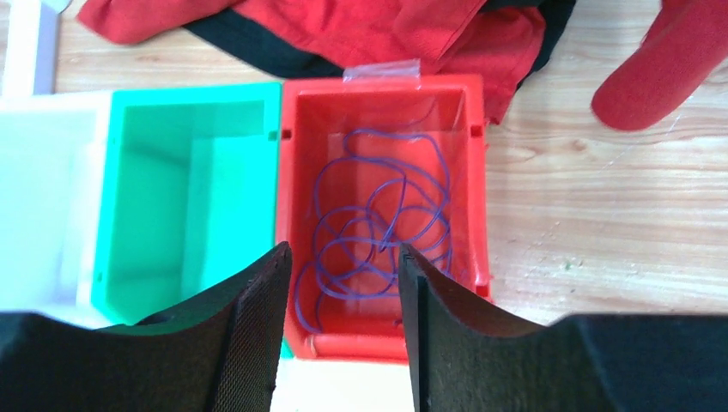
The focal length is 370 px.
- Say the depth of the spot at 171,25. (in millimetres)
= 322
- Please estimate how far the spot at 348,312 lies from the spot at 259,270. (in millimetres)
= 182
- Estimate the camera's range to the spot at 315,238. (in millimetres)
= 263
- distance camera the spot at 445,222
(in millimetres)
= 274
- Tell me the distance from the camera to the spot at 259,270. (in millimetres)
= 109
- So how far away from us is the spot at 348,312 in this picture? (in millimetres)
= 279
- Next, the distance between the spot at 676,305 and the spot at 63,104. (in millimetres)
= 444
